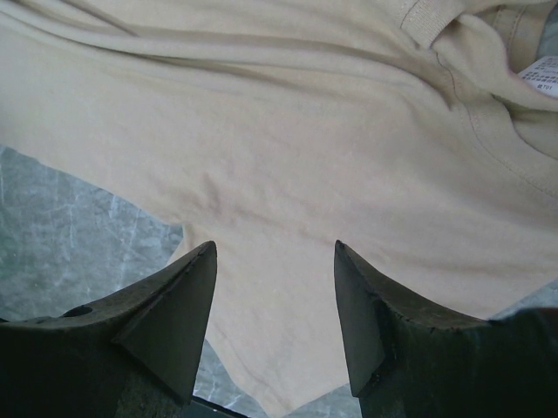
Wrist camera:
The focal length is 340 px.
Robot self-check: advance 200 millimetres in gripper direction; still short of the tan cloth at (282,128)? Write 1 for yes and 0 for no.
0
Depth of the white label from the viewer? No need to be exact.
158 millimetres
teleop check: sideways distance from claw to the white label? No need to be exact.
right 124 millimetres
